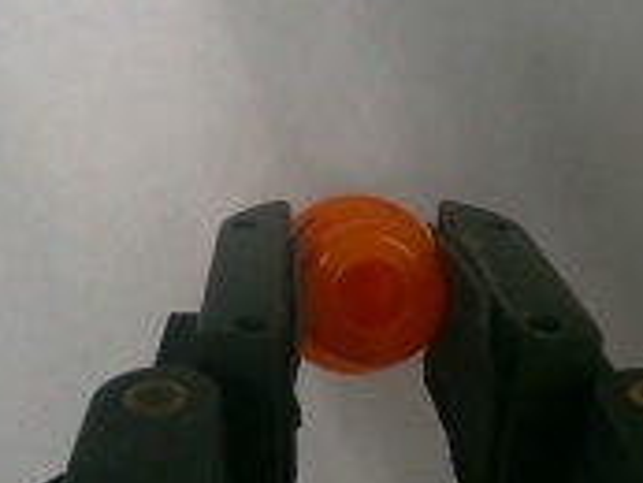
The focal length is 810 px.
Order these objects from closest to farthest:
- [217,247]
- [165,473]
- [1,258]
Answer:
1. [165,473]
2. [217,247]
3. [1,258]

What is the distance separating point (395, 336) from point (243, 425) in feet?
0.087

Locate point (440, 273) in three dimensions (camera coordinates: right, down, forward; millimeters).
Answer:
(14, 4, 99)

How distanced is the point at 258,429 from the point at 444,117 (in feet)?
0.258

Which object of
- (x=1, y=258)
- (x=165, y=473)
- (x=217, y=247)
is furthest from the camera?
(x=1, y=258)

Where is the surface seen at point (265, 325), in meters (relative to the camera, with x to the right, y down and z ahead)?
(-0.005, 0.008, 0.078)

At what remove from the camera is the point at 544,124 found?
0.459ft

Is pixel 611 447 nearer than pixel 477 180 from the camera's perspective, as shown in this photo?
Yes

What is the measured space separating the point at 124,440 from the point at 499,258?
4.7 cm

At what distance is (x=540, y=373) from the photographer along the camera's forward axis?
0.076m

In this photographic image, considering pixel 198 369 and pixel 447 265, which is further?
pixel 447 265

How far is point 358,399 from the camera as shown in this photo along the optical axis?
0.453 feet

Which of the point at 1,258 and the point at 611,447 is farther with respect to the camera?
the point at 1,258

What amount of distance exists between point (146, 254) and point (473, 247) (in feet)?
0.204

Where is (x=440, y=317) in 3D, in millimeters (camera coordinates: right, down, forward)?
(14, 9, 99)

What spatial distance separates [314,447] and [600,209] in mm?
64

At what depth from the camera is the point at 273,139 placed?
137 mm

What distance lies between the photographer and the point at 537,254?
0.095 metres

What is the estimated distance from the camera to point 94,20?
13.5cm

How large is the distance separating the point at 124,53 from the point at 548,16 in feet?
0.238

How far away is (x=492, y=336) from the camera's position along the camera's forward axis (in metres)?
0.082

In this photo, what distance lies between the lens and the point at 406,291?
9.6cm

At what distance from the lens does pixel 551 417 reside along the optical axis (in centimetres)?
7.7
